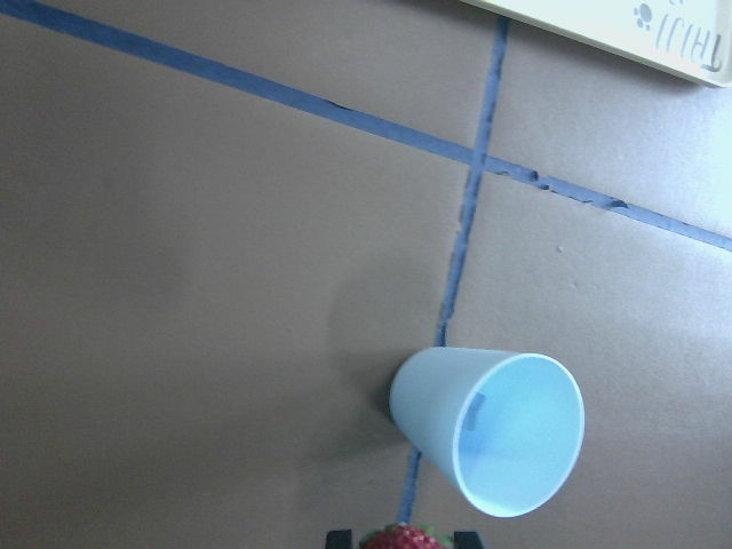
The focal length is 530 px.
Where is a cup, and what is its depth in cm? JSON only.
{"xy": [494, 416], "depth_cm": 30.6}
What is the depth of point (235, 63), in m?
0.268
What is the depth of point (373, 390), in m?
0.310
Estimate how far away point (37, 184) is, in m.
0.235
